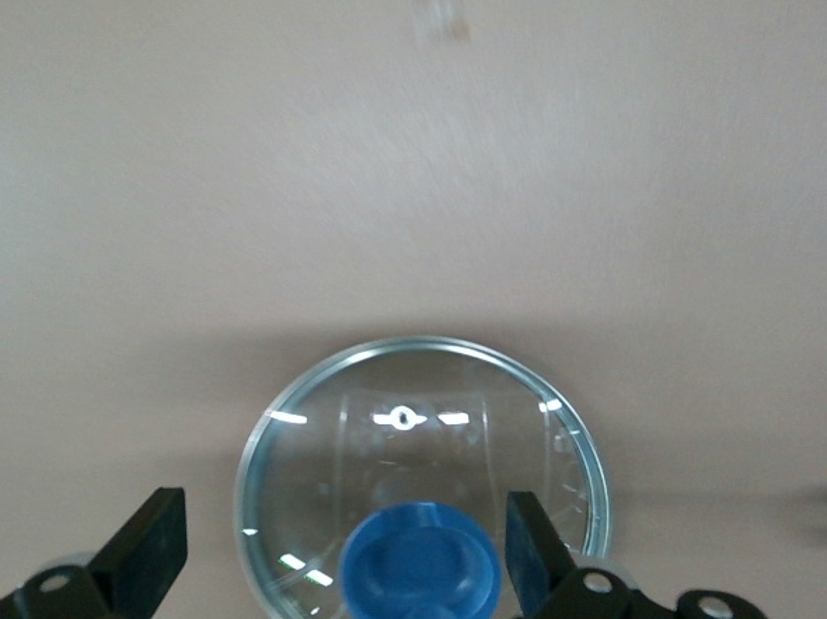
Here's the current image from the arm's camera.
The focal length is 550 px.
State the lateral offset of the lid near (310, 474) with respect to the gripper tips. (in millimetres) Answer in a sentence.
The lateral move that lines the hand up with the lid near (310, 474) is 23 millimetres left.

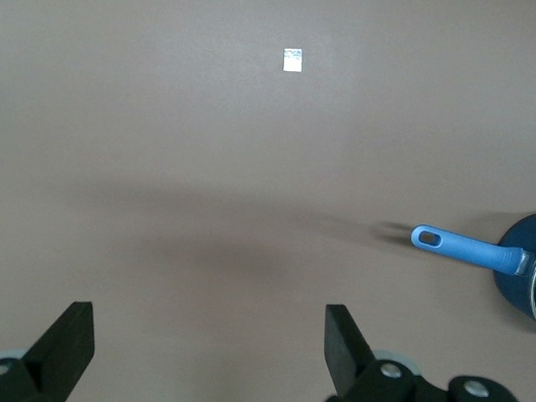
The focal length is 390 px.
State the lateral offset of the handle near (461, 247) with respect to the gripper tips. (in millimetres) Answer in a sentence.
The lateral move that lines the hand up with the handle near (461, 247) is 288 millimetres right.

